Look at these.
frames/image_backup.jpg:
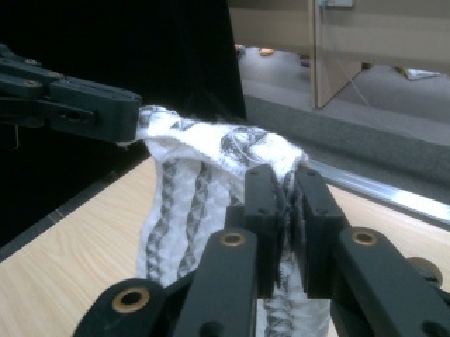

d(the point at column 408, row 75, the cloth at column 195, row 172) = 2.10 m
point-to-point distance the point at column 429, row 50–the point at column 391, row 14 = 0.22 m
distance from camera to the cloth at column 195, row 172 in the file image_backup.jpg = 0.15 m
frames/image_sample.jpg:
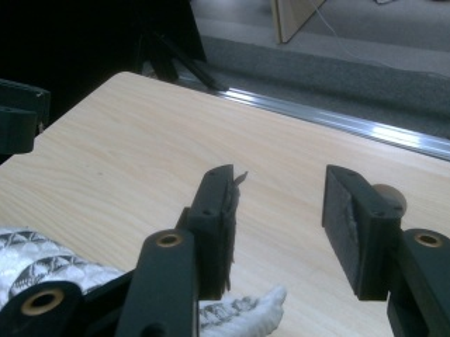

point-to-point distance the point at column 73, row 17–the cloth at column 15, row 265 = 1.30 m
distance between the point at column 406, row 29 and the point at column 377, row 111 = 0.62 m
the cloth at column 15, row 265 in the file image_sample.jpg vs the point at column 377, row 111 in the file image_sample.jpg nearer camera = the cloth at column 15, row 265 in the file image_sample.jpg
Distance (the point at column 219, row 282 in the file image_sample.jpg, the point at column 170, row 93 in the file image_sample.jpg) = 0.50 m
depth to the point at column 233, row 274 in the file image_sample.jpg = 0.31 m
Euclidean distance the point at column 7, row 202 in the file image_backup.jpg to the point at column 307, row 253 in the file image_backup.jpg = 1.49 m
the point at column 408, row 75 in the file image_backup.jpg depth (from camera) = 1.80 m
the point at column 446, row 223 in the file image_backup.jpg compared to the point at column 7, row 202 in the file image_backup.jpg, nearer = the point at column 446, row 223 in the file image_backup.jpg
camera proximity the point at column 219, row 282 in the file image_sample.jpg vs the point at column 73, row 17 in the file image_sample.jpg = the point at column 219, row 282 in the file image_sample.jpg
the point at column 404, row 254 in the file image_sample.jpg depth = 0.06 m
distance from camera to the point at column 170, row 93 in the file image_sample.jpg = 0.54 m
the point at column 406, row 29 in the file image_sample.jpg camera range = 1.48 m
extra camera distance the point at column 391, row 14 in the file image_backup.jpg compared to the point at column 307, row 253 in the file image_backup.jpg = 1.17 m
